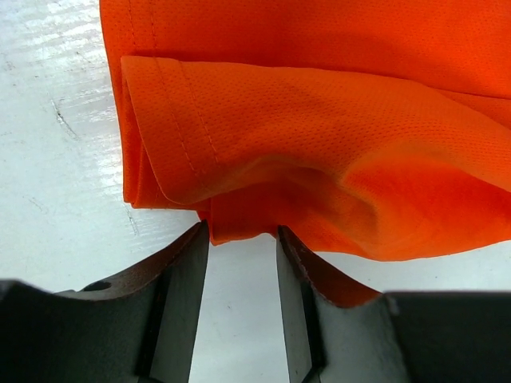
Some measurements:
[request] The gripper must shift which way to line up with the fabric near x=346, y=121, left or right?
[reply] right
